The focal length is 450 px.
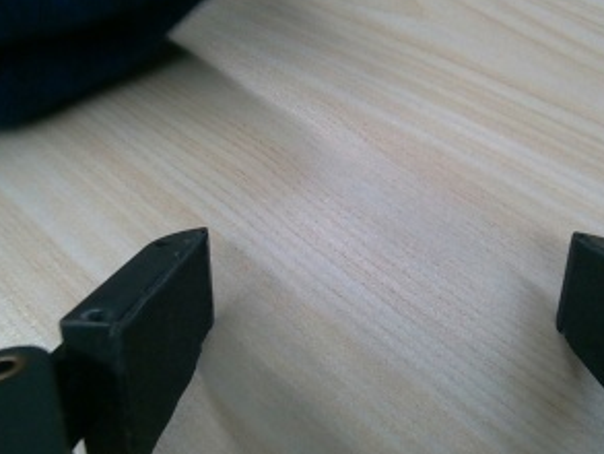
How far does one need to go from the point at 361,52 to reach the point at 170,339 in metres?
0.11

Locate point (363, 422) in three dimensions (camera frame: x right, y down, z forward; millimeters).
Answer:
(13, 41, 94)

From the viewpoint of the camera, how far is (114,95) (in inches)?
5.64

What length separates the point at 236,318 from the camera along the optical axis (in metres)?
0.11

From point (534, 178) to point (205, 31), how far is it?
0.381 feet

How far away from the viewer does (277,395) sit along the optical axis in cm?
9.9

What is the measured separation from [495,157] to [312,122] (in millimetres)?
54

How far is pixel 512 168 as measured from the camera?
0.393 ft

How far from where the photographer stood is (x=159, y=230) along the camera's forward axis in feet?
0.39

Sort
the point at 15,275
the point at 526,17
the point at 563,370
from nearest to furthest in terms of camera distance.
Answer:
1. the point at 563,370
2. the point at 15,275
3. the point at 526,17

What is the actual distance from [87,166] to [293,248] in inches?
2.54

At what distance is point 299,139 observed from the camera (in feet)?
0.43

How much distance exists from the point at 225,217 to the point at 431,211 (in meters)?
0.05

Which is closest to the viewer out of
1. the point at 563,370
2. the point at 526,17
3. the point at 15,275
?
the point at 563,370

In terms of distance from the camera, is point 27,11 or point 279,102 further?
point 279,102

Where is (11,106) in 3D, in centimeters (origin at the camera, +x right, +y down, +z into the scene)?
(-8.3, -3.5, 13.6)

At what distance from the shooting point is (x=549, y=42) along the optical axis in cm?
14.1

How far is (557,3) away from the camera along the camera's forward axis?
0.490ft

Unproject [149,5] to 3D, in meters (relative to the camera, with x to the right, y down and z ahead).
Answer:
(-0.040, -0.059, 0.122)

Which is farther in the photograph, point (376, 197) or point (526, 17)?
point (526, 17)

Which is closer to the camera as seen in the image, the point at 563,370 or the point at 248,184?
the point at 563,370

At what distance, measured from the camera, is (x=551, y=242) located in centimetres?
10.9

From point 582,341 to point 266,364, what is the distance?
0.214ft
